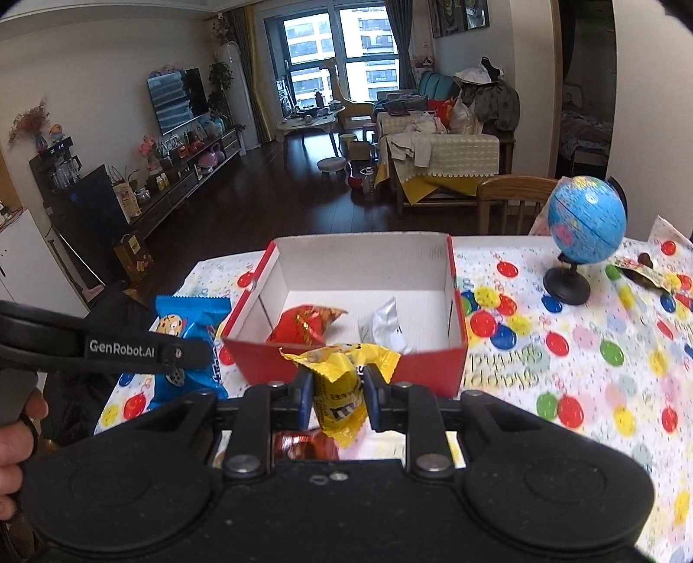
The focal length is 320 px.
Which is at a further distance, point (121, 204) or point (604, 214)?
point (121, 204)

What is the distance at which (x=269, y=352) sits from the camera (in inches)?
13.82

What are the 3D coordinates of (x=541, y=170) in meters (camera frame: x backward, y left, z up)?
(-1.792, -1.388, 0.854)

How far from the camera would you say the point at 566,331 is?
1.327ft

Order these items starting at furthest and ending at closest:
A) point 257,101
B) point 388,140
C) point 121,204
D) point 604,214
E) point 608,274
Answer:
point 257,101 → point 121,204 → point 388,140 → point 608,274 → point 604,214

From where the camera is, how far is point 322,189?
2771 mm

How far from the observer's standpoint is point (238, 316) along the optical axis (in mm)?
392

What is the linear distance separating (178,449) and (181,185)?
3.31 metres

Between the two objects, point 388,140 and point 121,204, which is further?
point 121,204

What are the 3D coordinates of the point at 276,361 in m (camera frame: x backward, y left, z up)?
(-0.363, 0.073, -0.077)

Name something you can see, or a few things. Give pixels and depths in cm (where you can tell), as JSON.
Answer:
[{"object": "blue packet", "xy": [186, 321], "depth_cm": 19.4}, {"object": "small green-yellow packet", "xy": [641, 271]}, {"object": "balloon-print tablecloth", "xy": [563, 368], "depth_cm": 36.2}, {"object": "black stand", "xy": [567, 286], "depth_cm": 45.6}, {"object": "wooden chair", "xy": [516, 195], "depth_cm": 79.9}, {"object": "yellow candy packet", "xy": [342, 373], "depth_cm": 12.6}]

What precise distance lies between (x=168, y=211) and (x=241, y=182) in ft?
3.12

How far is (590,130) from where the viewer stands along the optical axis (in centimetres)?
227.1

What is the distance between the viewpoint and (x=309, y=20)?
3483mm

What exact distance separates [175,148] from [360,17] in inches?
126.93

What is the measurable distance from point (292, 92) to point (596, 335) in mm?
5161

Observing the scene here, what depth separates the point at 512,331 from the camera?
1.406 feet

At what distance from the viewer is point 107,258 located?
188.0 cm
